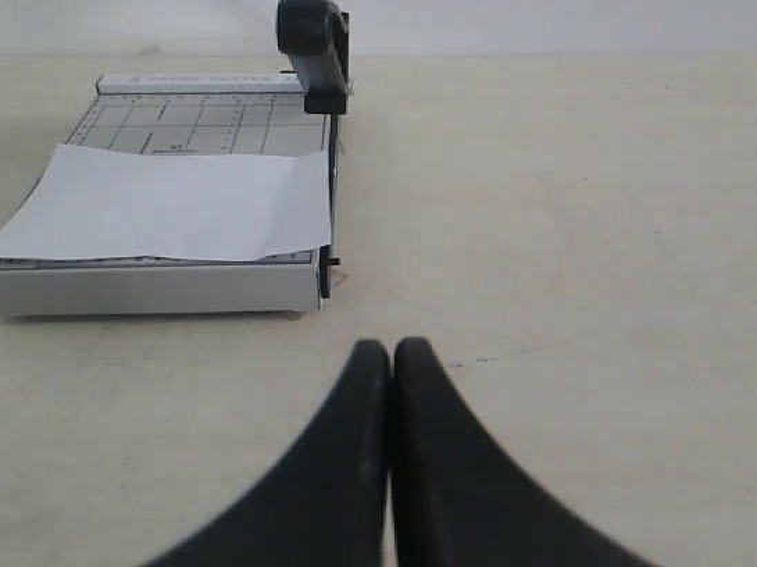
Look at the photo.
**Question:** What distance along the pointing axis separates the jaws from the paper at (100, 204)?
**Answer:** 27.9 centimetres.

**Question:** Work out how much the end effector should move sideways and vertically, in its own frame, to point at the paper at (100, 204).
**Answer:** 16.7 centimetres to the left / 6.7 centimetres down.

